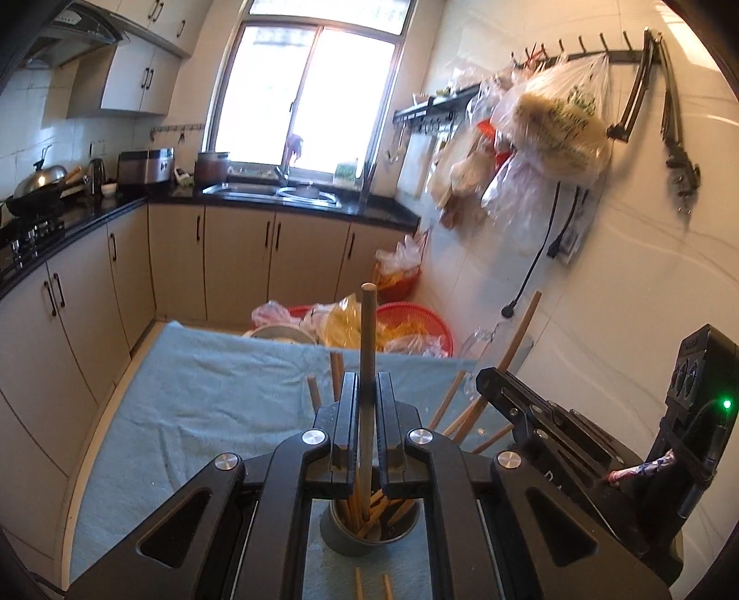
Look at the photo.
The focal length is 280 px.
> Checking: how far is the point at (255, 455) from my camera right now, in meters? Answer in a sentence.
The estimated depth of the point at (255, 455) from the camera is 0.308 meters.
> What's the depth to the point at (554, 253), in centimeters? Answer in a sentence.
Seen from the camera, the point at (554, 253) lies at a depth of 54.8 centimeters.
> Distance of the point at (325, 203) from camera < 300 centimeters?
yes
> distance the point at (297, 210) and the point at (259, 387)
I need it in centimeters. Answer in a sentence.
Measured point to point, the point at (297, 210) and the point at (259, 387) are 104.3 centimeters apart.
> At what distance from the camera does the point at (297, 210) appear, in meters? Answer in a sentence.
The distance from the camera to the point at (297, 210) is 1.259 meters.
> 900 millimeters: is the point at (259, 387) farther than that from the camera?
no
